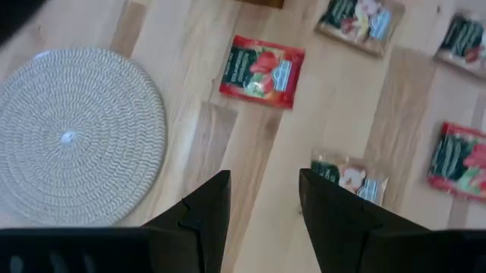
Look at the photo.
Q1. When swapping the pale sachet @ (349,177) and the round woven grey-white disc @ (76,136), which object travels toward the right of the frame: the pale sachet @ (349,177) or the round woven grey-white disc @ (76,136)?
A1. The round woven grey-white disc.

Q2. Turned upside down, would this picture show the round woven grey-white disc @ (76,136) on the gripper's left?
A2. No.

